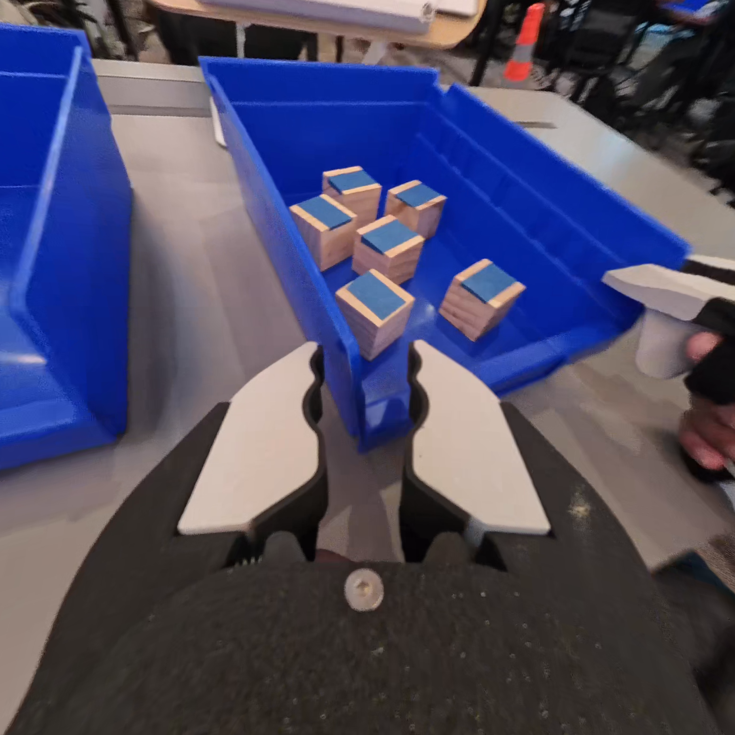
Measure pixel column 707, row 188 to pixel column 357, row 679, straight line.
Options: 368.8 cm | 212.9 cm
368.8 cm

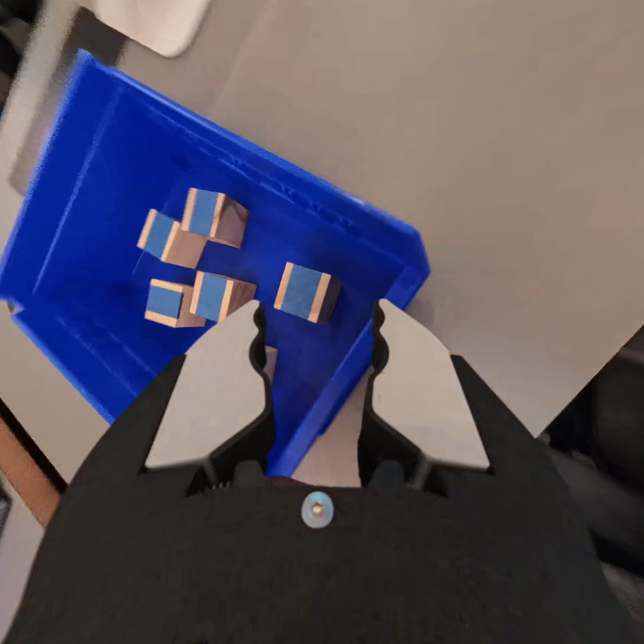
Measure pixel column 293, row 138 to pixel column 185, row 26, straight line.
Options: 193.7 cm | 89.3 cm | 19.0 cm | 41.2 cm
19.0 cm

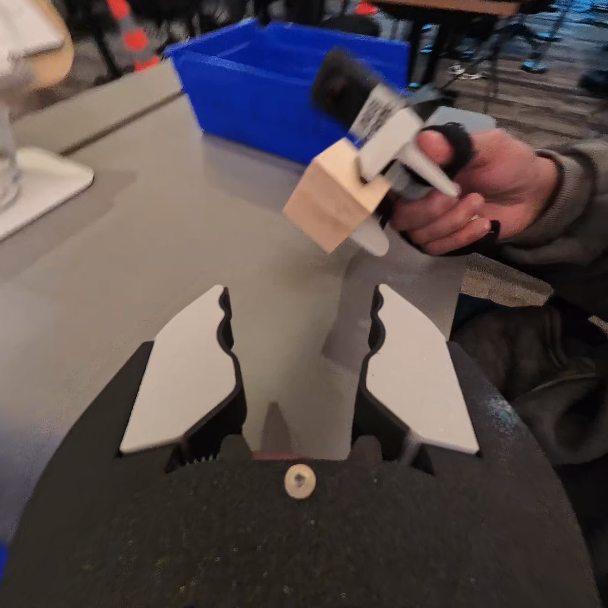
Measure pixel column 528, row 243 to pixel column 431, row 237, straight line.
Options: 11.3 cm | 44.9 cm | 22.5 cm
11.3 cm

